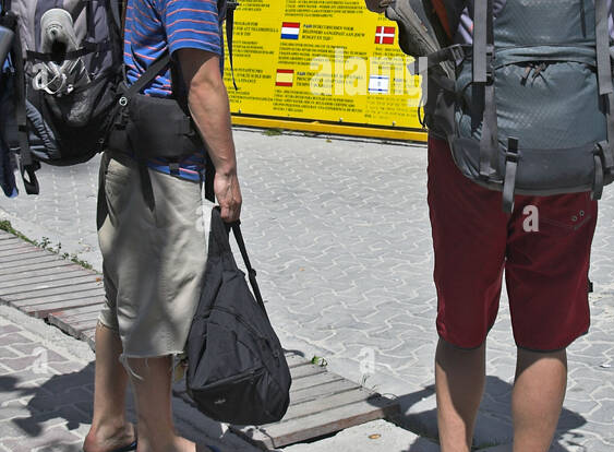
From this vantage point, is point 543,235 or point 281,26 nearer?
point 543,235

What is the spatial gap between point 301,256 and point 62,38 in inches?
129

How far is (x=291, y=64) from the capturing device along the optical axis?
10394mm

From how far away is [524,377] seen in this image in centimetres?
370

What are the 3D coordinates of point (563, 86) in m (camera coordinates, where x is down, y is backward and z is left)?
(-0.34, -3.34, -0.62)

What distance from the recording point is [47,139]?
4183mm

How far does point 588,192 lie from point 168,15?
51.4 inches

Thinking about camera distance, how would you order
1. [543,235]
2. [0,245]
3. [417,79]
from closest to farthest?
[543,235] → [0,245] → [417,79]

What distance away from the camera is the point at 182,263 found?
417 centimetres

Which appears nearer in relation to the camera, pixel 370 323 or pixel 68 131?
pixel 68 131

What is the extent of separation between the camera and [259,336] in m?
4.14

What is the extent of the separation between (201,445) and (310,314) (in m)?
1.58

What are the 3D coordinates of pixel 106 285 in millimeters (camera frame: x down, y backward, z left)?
(178, -4284, 607)

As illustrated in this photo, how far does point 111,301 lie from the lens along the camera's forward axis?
4.34 metres

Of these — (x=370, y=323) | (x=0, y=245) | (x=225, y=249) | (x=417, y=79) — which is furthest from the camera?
(x=417, y=79)

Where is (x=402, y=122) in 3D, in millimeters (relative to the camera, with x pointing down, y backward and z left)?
(-734, -9906, -684)

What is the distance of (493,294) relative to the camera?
3.68 meters

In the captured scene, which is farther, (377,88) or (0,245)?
(377,88)

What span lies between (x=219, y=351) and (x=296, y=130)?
6.53 m

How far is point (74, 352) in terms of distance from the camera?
227 inches

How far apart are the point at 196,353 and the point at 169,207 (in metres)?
0.43

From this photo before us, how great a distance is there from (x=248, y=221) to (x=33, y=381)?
2.71m

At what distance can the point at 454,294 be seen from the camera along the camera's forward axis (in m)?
3.69
